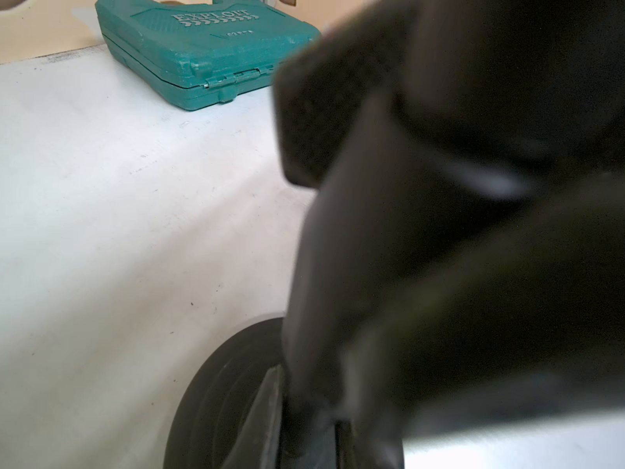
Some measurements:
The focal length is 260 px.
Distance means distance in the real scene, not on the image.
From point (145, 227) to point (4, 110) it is 209 millimeters.
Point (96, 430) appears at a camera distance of 123 millimeters.
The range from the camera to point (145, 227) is 195 millimeters.
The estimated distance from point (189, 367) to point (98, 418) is 43 millimeters.
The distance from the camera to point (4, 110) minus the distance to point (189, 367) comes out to 103 millimeters.
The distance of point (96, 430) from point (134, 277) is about 79 millimeters.
